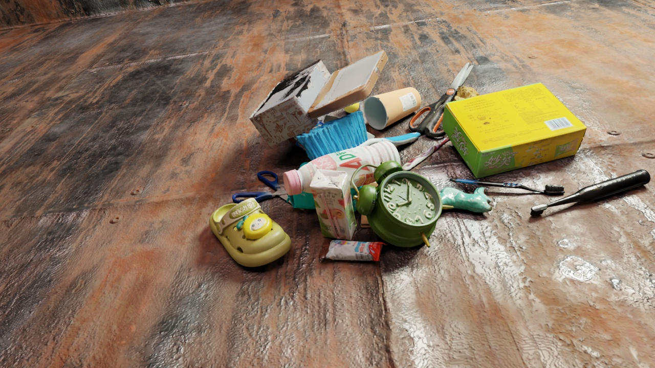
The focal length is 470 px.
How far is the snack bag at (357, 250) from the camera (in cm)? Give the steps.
Edge pixels: (328, 250), (380, 252)
True size across the line of sight ≈ 8.2 cm
Size in the image = √((380 - 328)² + (252 - 250)²) = 52 px
Depth = focal length · true size / size in the image = 470 · 8.2 / 52 = 74.1 cm
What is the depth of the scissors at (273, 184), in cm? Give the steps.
Edge pixels: (232, 195), (313, 203)
True size across the line of sight ≈ 15.8 cm
Size in the image = √((313 - 232)² + (203 - 195)²) = 81 px
Depth = focal length · true size / size in the image = 470 · 15.8 / 81 = 91.7 cm
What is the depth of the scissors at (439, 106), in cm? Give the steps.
Edge pixels: (467, 62), (435, 138)
True size across the line of sight ≈ 18.6 cm
Size in the image = √((467 - 435)² + (138 - 62)²) = 82 px
Depth = focal length · true size / size in the image = 470 · 18.6 / 82 = 106.6 cm
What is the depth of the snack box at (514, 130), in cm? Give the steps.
Edge pixels: (452, 144), (575, 115)
True size across the line of sight ≈ 24.2 cm
Size in the image = √((575 - 452)² + (144 - 115)²) = 126 px
Depth = focal length · true size / size in the image = 470 · 24.2 / 126 = 90.3 cm
